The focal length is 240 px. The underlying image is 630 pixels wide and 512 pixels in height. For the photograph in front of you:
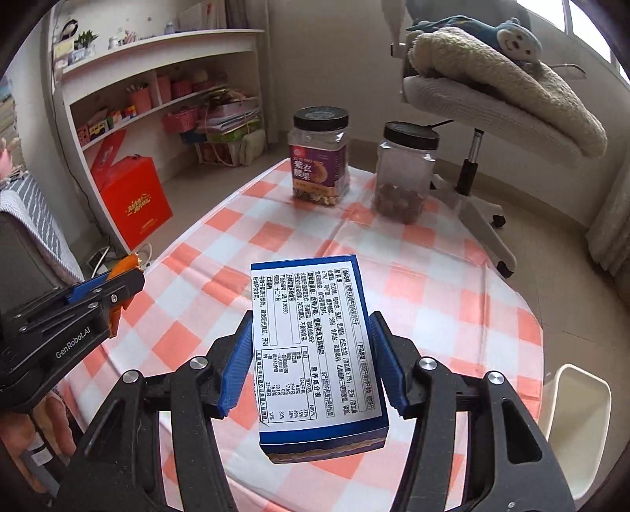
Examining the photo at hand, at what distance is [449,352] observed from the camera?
24.4 centimetres

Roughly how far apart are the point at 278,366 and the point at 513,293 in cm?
38.6

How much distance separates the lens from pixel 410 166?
34.3 cm

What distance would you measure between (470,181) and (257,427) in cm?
82.3

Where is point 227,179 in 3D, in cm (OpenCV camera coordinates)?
(-43.8, -39.4, 112.4)

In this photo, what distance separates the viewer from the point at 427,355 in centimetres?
24.6

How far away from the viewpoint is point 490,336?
0.812 ft

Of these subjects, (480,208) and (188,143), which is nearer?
(480,208)

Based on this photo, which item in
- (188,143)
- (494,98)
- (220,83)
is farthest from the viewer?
(188,143)

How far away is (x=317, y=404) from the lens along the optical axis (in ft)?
0.279

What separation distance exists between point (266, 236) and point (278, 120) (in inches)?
46.60

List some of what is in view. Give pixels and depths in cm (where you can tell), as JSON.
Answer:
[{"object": "box", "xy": [315, 347], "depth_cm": 10.1}, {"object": "white bin", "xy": [575, 410]}, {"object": "table", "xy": [433, 284], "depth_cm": 31.6}]

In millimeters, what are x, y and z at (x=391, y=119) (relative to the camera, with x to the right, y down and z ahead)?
(387, -699, 1044)

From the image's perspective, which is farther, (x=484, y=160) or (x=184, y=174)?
(x=184, y=174)

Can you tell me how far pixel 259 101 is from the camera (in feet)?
3.711

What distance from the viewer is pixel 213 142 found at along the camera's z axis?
1.150 metres

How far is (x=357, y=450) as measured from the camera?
8.5cm

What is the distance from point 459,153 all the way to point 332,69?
30.49 inches
